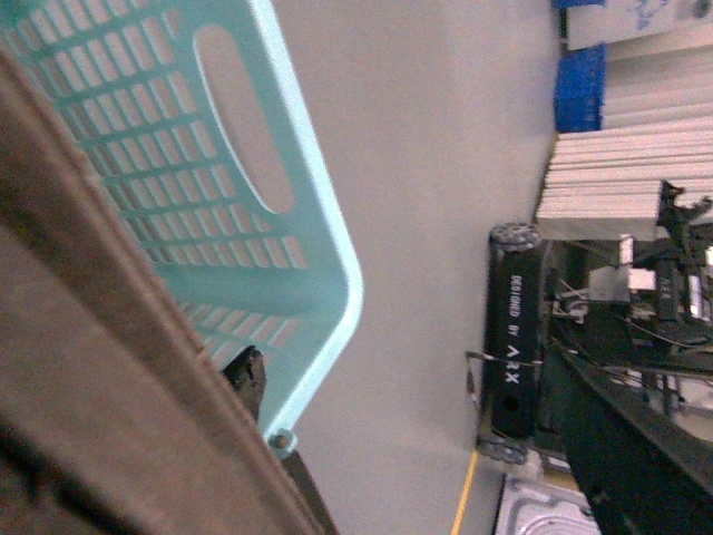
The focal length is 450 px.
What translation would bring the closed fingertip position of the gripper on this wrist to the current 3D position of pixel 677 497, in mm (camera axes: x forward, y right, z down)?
(-38, 36, 14)

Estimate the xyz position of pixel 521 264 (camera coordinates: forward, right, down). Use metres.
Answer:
(1.245, 0.464, -0.024)

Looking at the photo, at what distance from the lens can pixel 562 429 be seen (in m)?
0.091

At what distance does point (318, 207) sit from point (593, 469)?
204mm

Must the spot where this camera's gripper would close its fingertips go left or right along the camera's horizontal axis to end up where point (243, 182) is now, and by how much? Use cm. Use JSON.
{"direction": "left", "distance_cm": 7.8}

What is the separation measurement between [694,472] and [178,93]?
26.4 centimetres

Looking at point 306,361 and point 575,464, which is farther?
point 306,361

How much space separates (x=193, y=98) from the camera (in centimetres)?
24.2

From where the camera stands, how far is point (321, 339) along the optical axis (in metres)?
0.275

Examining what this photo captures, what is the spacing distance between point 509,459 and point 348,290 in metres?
1.213

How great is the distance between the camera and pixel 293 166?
0.247 meters

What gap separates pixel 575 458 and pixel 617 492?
0.038 ft

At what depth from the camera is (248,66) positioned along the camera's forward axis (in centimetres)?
22.1

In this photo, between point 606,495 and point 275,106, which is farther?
point 275,106

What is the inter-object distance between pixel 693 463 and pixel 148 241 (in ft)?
1.096

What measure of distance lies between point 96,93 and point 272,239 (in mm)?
135

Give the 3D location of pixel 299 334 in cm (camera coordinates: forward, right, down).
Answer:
(28.1, -3.6, 3.9)

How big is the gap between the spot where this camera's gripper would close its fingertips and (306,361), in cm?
17.0

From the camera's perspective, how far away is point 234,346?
28.2 centimetres

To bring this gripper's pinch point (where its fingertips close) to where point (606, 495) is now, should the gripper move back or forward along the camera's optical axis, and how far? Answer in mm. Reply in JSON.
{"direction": "back", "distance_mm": 23}

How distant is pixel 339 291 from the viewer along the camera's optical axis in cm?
29.2

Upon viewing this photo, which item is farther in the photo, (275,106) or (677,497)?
(275,106)

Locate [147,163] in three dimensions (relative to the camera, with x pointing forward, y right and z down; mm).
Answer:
(279, -132, -69)

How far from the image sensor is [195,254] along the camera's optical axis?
1.041ft

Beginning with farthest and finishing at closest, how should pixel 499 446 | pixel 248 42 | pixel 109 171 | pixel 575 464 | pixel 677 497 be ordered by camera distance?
1. pixel 499 446
2. pixel 109 171
3. pixel 248 42
4. pixel 575 464
5. pixel 677 497

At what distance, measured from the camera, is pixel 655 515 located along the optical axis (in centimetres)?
6.8

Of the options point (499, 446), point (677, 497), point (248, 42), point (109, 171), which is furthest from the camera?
point (499, 446)
